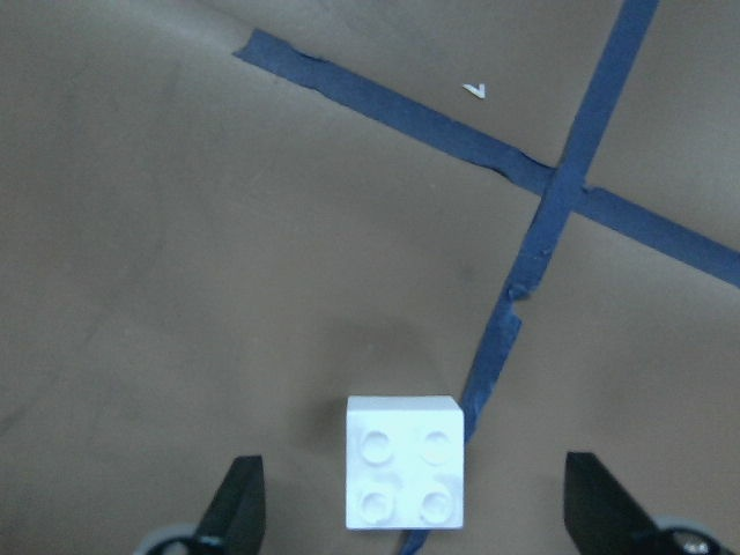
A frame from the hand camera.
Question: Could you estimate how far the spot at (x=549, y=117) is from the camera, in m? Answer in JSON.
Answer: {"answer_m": 0.164}

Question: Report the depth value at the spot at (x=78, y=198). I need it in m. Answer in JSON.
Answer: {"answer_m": 0.158}

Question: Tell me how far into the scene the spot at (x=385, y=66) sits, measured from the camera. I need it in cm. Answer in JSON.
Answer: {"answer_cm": 16.1}

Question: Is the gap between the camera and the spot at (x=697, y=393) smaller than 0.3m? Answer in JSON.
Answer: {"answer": true}

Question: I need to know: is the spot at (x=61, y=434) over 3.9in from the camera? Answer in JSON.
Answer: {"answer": true}

